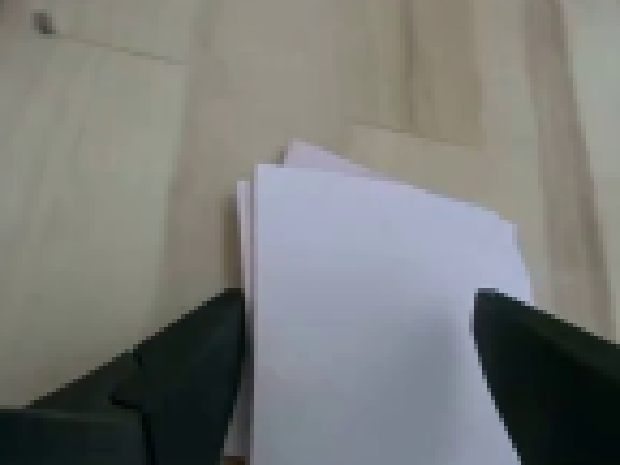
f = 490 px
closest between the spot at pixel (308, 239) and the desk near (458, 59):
spot at pixel (308, 239)
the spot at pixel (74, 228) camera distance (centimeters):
9
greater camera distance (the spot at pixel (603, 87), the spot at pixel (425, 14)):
spot at pixel (603, 87)
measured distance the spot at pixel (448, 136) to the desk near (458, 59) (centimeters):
3
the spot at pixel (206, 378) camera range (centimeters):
8
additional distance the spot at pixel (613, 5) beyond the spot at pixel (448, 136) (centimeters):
6
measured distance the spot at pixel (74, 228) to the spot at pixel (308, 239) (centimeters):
5
